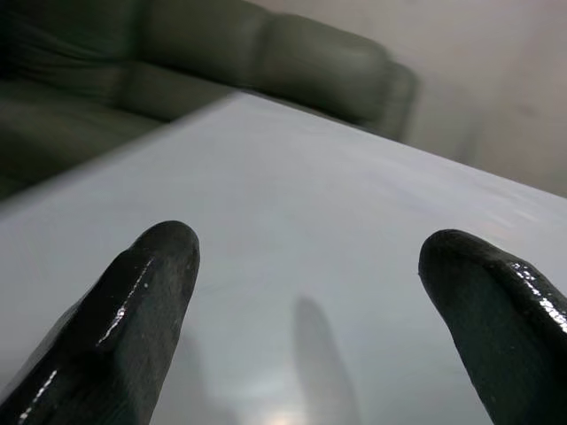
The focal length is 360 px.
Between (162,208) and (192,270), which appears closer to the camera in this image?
(192,270)

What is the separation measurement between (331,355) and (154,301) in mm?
111

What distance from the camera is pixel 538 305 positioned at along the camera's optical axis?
64 mm

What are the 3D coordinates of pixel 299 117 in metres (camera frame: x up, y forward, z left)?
(0.182, 0.694, -0.021)

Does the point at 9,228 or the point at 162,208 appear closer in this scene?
the point at 9,228

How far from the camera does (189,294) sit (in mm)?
94

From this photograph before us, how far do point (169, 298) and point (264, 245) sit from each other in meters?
0.149

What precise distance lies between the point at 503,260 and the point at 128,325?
73mm

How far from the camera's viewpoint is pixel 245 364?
5.59 inches

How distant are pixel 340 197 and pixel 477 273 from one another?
10.86 inches

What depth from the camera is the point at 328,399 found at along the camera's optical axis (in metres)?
0.139

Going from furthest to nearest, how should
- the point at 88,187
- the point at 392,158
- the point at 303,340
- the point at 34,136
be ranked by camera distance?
the point at 34,136, the point at 392,158, the point at 88,187, the point at 303,340

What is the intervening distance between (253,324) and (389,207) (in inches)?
9.55

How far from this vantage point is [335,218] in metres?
0.301

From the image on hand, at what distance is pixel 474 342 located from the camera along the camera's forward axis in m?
0.077

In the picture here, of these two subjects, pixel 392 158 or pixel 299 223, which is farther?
pixel 392 158

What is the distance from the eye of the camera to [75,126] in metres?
1.036

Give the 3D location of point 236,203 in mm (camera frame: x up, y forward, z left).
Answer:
(6, 269, 39)

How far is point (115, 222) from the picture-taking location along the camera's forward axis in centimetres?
19.9

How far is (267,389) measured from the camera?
0.443 ft

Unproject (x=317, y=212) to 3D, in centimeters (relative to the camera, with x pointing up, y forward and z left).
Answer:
(-0.1, 30.0, -2.4)

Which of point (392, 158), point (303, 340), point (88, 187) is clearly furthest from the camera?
point (392, 158)

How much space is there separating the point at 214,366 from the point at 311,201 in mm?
200
